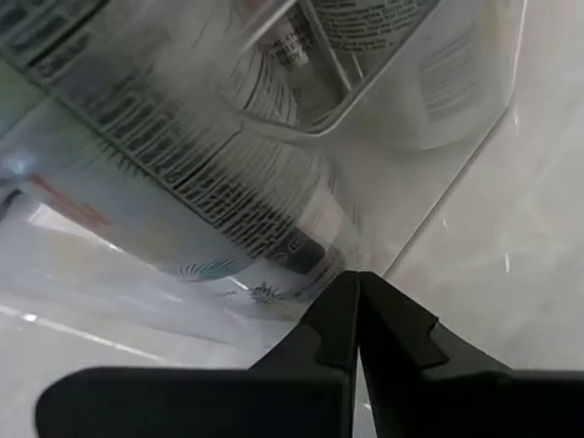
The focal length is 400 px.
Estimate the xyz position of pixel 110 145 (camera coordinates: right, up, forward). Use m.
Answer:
(-0.030, 0.012, 0.067)

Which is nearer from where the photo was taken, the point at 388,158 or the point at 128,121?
the point at 128,121

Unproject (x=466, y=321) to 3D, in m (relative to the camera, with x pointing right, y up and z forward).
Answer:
(0.052, -0.031, 0.113)

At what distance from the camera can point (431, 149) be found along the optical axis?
0.15 meters

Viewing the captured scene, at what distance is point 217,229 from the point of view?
0.275ft

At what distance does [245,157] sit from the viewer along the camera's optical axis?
0.264 ft

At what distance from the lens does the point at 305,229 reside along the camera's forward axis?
0.320 ft

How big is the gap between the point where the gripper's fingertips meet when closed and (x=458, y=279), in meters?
0.04

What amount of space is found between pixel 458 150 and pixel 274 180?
8.9 cm

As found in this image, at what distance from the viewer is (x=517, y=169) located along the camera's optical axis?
0.13 metres

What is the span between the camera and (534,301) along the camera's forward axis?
4.22 inches

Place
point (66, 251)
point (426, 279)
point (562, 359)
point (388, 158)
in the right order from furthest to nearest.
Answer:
point (66, 251) > point (388, 158) > point (426, 279) > point (562, 359)

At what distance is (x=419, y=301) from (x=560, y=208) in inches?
2.08

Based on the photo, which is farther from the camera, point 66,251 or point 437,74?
point 66,251

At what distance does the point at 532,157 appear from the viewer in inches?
5.06

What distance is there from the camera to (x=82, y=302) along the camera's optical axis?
19.8 cm

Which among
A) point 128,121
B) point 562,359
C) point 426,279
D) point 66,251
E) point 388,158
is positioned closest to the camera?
point 128,121

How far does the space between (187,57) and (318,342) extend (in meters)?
0.05

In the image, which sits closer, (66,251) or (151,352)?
(151,352)

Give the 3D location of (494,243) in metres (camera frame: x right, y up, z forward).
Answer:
(0.065, -0.008, 0.120)

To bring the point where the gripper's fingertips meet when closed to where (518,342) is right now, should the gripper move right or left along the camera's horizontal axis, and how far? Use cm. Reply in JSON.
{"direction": "right", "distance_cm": 4.4}

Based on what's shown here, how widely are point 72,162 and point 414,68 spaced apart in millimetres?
91

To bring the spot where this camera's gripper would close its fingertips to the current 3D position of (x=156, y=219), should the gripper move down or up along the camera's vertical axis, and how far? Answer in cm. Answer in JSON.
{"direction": "up", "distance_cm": 2.0}

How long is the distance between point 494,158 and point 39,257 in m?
0.24

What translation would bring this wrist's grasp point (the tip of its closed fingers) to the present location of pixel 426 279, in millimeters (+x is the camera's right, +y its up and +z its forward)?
(24, 0, 17)

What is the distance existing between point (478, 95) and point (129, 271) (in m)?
0.17

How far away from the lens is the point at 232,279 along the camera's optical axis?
0.10 m
